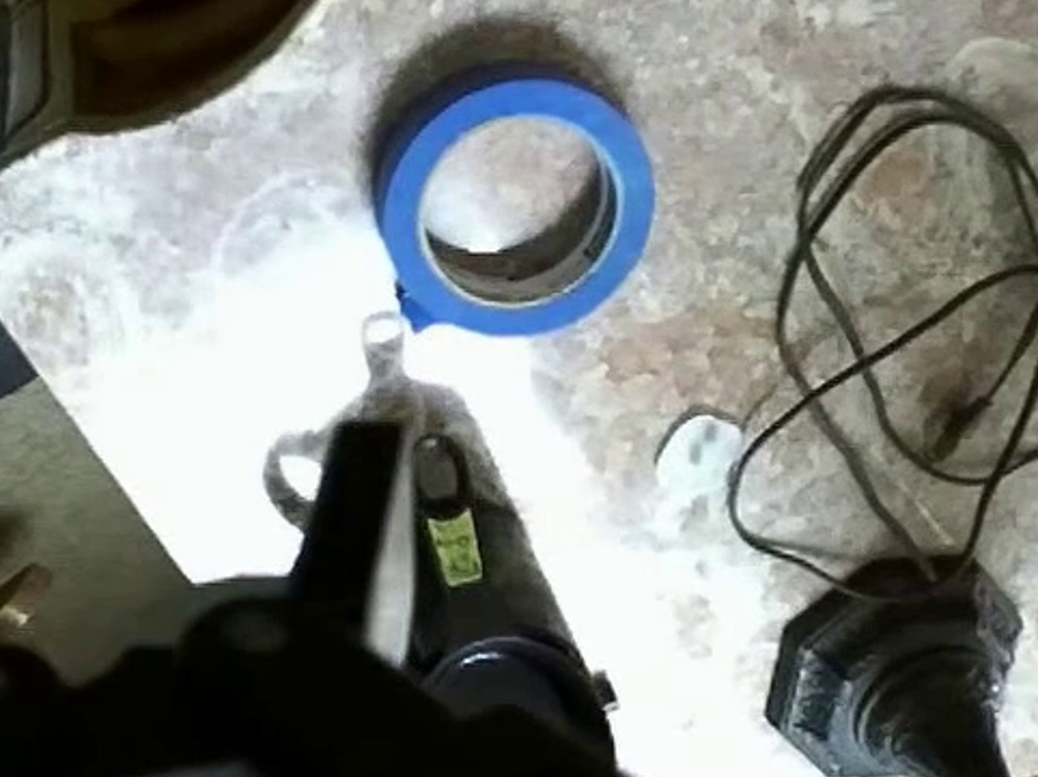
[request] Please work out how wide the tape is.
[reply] 10.8 centimetres, roughly.
